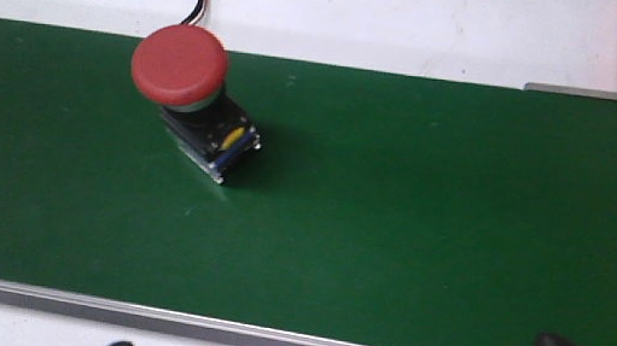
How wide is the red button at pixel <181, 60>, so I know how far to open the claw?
Maybe 35 mm.
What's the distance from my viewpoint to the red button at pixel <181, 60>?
It's roughly 224 mm from the lens.
